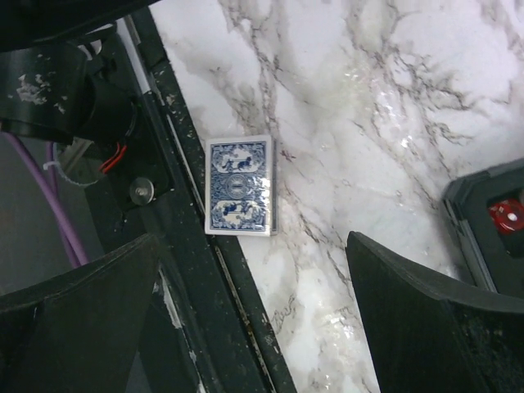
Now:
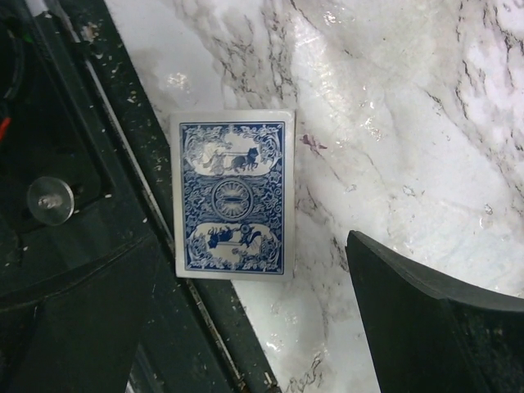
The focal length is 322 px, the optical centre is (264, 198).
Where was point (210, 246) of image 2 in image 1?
[224, 214]
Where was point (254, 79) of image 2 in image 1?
[254, 119]
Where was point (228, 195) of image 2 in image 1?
[235, 184]
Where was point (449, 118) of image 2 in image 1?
[368, 136]
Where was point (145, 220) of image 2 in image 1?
[191, 204]
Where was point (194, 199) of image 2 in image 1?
[216, 186]
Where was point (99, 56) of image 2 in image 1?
[174, 112]
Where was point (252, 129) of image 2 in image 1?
[248, 146]
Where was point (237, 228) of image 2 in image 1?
[239, 203]
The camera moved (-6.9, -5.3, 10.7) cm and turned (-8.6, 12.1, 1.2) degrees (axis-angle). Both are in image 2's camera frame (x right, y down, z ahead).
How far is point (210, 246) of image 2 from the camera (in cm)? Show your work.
Same point in image 1: (224, 214)
Lens distortion: small
Without the rotation = (224, 214) rotated by (8.6, -12.1, -1.2) degrees = (151, 167)
Parallax in y = 167 - 246 = -79 px
Pixels from centre = 167 - 198 = -31 px
Depth = (focal length * move down - pixels from centre * move ahead) / parallax = (322 * (-5.3) - (-31) * 10.7) / (-79) = (-1706.6 - (-331.7)) / (-79) = -1374.9 / (-79) = 17.4 cm
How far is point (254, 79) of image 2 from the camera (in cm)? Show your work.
Same point in image 1: (254, 119)
Lens distortion: small
Without the rotation = (254, 119) rotated by (8.6, -12.1, -1.2) degrees = (180, 63)
Parallax in x = 180 - 254 = -74 px
Pixels from centre = 180 - 264 = -84 px
Depth = (focal length * move right - pixels from centre * move ahead) / parallax = (322 * (-6.9) - (-84) * 10.7) / (-74) = (-2221.8 - (-898.8)) / (-74) = -1323 / (-74) = 17.9 cm
